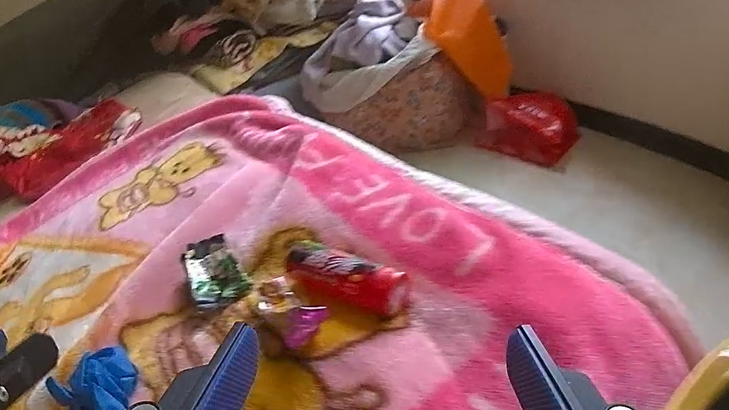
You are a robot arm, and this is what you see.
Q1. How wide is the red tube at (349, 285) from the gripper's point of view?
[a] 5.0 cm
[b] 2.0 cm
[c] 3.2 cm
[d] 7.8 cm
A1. c

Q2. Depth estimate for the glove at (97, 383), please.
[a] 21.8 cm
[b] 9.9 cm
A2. a

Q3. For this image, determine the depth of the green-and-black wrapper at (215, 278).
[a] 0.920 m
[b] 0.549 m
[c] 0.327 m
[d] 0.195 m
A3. c

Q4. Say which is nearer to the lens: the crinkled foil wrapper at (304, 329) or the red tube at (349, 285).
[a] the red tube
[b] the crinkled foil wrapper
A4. b

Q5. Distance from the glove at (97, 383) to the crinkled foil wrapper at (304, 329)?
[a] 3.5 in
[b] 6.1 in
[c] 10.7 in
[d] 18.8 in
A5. b

